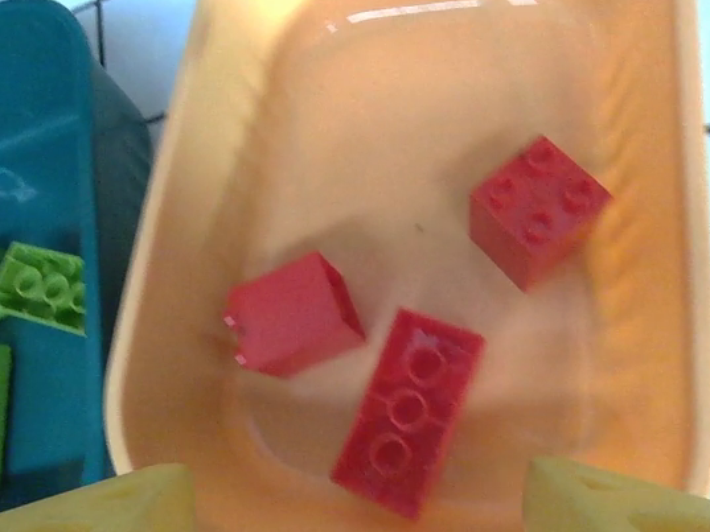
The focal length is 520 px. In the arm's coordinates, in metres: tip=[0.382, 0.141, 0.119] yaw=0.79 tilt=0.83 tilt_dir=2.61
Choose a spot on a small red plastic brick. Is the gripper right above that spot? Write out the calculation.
Small red plastic brick: at (394, 449)
Spot straight below the gripper: (421, 484)
Offset right in the picture ≈ -0.008 m
Offset up in the picture ≈ 0.011 m
Picture right, in the arm's axes = (cos(yaw), sin(yaw)) = (cos(0.79), sin(0.79)) = (0.704, 0.710)
Picture up, in the arm's axes = (-sin(yaw), cos(yaw)) = (-0.710, 0.704)
Move = offset right × picture right + offset up × picture up = -0.008 × (0.704, 0.710) + 0.011 × (-0.710, 0.704) = (-0.013, 0.002) m
Goal = tip + move = (0.382, 0.141) + (-0.013, 0.002) = (0.369, 0.143) m
Length of the move = √((-0.013)² + 0.002²) = 0.013 m
Lined up (within 0.02 m)? 0.013 < 0.02, so yes
